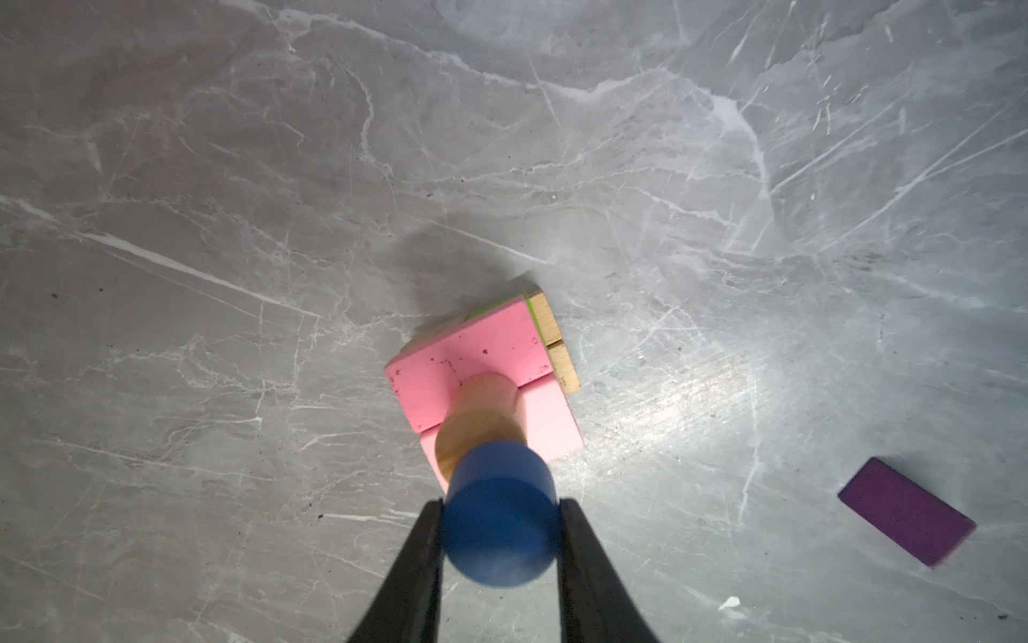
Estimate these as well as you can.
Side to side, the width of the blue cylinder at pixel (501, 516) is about 2.8 cm.
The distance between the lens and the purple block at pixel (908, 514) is 18.8 cm.
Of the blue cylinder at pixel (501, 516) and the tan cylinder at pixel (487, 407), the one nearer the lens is the blue cylinder.
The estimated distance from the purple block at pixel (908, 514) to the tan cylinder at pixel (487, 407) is 24.2 cm.
